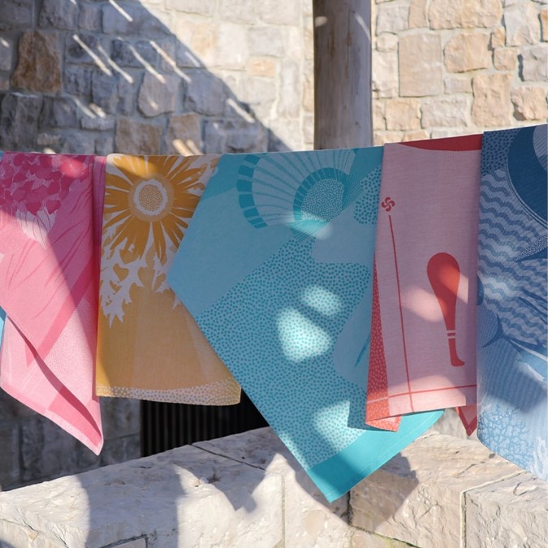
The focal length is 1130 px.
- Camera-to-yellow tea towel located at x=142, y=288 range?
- 176 centimeters
